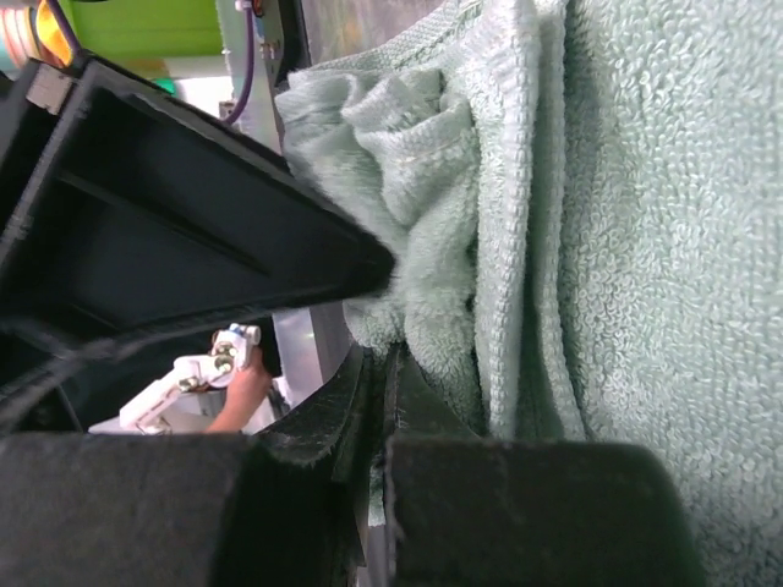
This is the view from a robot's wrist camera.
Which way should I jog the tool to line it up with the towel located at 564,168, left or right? right
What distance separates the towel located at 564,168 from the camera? About 8.8 centimetres from the camera.
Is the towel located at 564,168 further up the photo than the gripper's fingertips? Yes.
